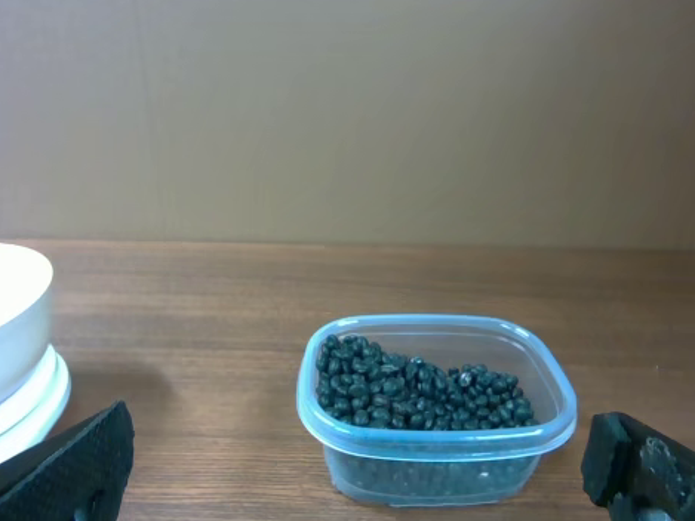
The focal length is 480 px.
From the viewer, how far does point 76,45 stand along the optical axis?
1.758 feet

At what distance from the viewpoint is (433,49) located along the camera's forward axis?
534 millimetres

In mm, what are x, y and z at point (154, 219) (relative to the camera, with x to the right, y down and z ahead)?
(-246, -52, 626)

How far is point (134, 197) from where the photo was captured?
0.613 meters

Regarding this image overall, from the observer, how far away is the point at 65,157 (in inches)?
23.27

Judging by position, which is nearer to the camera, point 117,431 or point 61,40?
point 117,431

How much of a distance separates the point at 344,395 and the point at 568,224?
0.472 m

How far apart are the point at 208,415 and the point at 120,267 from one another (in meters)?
0.282

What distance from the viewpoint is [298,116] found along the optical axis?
1.864 feet

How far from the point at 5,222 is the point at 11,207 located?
0.024 meters

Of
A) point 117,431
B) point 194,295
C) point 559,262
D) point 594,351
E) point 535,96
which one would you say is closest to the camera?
point 117,431

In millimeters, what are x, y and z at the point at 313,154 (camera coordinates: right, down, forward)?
(-41, -129, 588)

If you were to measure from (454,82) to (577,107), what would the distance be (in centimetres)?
15.3

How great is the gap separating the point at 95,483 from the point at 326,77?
526mm

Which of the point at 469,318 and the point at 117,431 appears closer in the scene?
the point at 117,431

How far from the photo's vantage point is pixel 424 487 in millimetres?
272

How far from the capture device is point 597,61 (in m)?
0.537

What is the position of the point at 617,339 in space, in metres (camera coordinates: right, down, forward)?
(0.260, 0.076, 0.449)

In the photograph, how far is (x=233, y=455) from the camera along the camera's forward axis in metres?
0.323

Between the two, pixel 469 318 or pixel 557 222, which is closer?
pixel 469 318

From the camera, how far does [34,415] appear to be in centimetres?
31.9

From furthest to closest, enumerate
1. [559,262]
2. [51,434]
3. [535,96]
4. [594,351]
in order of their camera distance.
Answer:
[559,262], [535,96], [594,351], [51,434]

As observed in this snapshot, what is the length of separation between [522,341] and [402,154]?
32.6 cm
